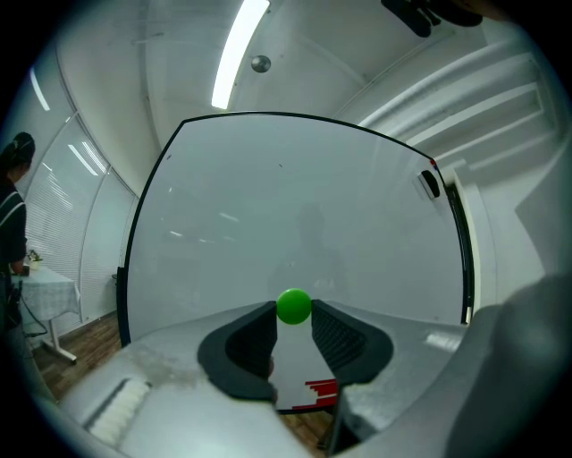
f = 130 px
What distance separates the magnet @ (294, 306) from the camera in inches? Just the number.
3.9

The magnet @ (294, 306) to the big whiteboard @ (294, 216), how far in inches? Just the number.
8.3

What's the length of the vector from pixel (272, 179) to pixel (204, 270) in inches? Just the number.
9.9

